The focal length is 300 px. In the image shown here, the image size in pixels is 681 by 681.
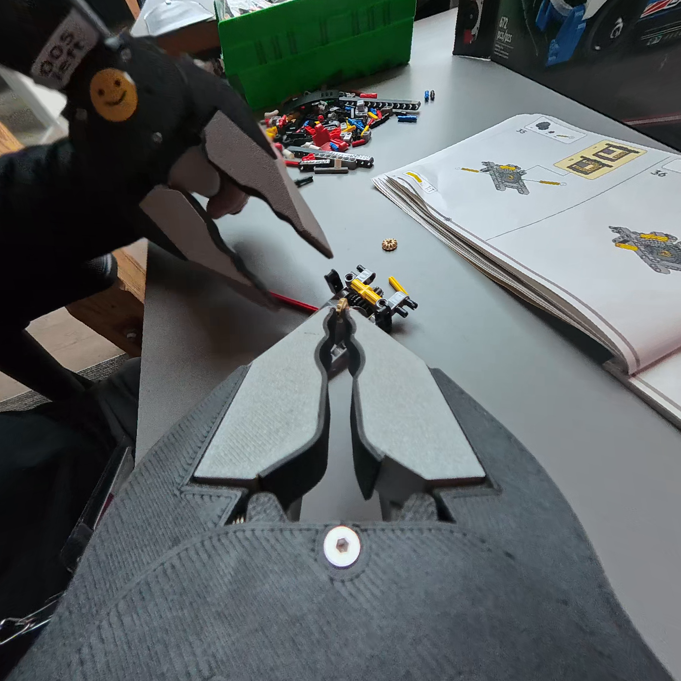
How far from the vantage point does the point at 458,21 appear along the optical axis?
43.8 cm

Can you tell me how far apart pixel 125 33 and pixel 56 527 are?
302mm

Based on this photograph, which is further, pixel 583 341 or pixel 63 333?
pixel 63 333

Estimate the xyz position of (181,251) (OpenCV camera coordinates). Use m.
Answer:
(-0.098, -0.055, 0.187)

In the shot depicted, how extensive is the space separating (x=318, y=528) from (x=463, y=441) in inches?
1.57

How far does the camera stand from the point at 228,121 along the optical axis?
173mm

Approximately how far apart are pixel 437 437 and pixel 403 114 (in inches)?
17.26

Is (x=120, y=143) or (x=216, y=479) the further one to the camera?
(x=120, y=143)

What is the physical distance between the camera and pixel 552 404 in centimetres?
16.3

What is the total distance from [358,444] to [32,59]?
21.4 centimetres

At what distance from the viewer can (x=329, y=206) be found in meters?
0.30

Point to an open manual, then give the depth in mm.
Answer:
(545, 213), 236 mm

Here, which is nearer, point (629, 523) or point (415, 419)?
point (415, 419)

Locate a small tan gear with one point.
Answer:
(341, 305)

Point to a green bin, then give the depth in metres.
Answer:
[316,42], 0.427 metres

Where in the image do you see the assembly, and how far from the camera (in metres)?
[370,297], 0.197 metres

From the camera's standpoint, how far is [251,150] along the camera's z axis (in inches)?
6.92

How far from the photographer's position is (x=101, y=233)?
0.892ft

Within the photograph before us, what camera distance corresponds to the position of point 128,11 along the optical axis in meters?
4.61

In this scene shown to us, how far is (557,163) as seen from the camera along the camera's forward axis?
273 millimetres

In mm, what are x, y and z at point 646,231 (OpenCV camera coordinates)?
(211, -75, 208)
